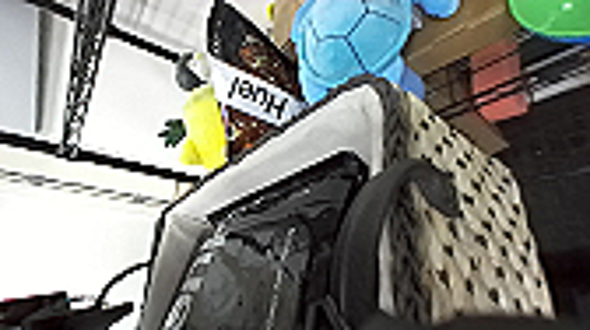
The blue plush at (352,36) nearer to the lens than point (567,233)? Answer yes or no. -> Yes.
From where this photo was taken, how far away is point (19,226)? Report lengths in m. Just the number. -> 2.24
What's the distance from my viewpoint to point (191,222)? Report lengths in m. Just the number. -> 0.43
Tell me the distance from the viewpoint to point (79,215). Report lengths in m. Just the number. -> 2.46
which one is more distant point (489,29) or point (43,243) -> point (43,243)
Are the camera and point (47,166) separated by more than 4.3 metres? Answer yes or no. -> No.
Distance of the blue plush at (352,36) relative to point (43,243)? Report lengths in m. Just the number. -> 2.83
